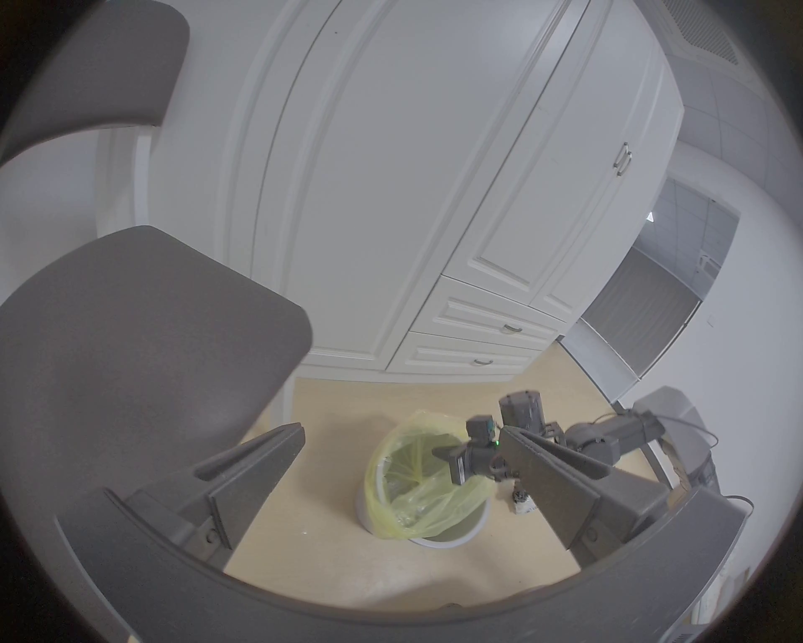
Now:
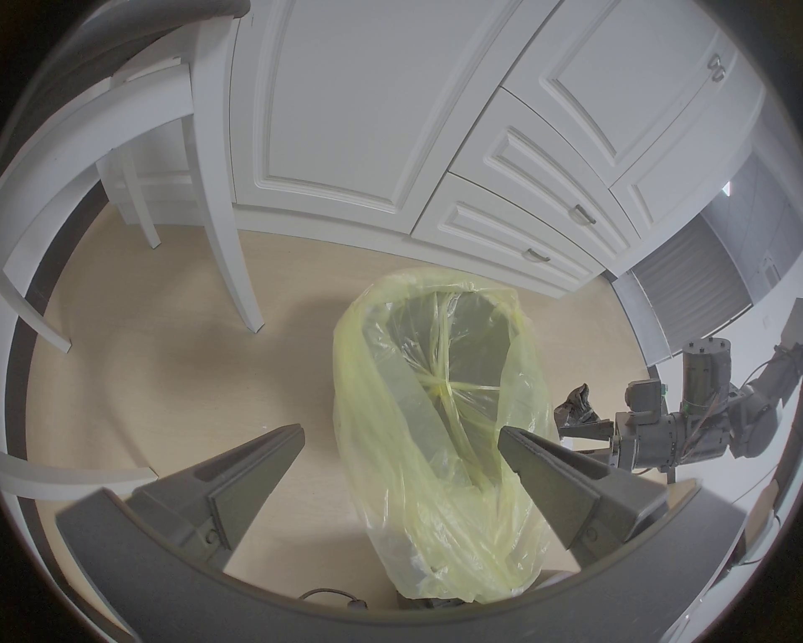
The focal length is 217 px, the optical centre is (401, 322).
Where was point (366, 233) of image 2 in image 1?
[352, 372]
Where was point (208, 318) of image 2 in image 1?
hidden
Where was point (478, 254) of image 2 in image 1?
[437, 372]
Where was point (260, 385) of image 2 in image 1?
[295, 501]
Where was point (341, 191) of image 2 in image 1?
[334, 350]
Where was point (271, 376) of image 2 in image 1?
[302, 494]
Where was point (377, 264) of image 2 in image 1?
[362, 393]
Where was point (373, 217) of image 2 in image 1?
[357, 363]
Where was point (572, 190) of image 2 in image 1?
[499, 318]
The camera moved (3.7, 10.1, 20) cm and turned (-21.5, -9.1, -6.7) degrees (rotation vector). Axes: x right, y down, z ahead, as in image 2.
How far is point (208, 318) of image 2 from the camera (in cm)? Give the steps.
In image 1: hidden, so can't triangulate
Estimated depth ~ 32.3 cm
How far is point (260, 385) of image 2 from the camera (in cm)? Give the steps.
In image 1: (295, 501)
Lens distortion: too large to triangulate
Estimated depth ~ 31.7 cm
